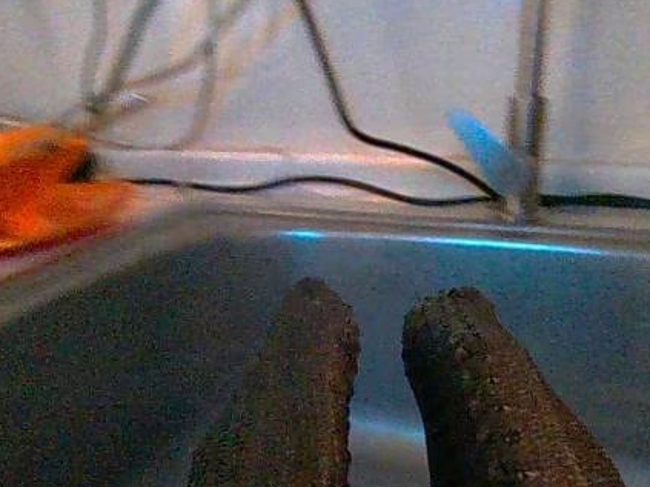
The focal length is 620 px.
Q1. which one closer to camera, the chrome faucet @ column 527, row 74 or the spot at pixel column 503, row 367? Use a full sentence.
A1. Of the chrome faucet @ column 527, row 74 and the spot at pixel column 503, row 367, nearest the camera position is the spot at pixel column 503, row 367.

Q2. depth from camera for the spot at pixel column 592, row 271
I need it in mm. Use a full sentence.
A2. The camera sees the spot at pixel column 592, row 271 at a depth of 400 mm.

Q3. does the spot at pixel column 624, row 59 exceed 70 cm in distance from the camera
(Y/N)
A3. N

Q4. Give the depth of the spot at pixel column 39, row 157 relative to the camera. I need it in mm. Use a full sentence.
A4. The distance between the lens and the spot at pixel column 39, row 157 is 401 mm.

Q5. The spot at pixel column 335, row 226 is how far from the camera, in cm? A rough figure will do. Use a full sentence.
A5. The spot at pixel column 335, row 226 is at a depth of 46 cm.

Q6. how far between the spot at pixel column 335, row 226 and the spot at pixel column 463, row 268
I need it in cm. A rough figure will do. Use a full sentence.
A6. The vector from the spot at pixel column 335, row 226 to the spot at pixel column 463, row 268 has a length of 10 cm.

